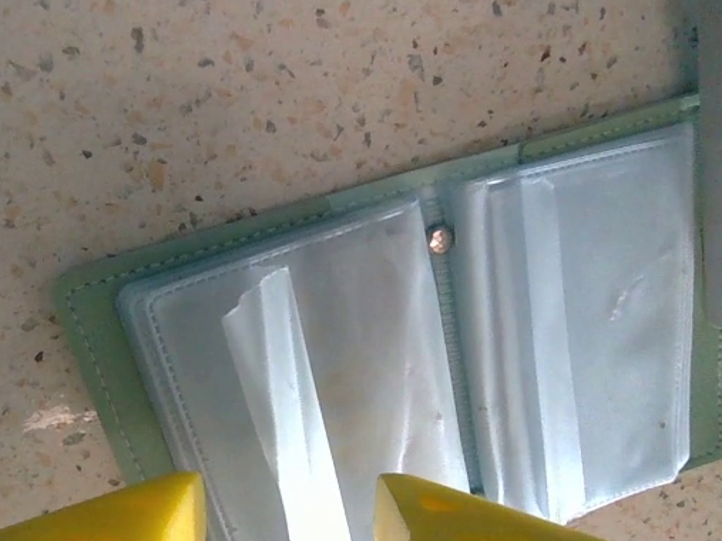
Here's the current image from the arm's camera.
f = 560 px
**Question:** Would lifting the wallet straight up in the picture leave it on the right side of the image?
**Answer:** yes

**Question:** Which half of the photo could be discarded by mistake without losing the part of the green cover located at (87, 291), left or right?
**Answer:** right

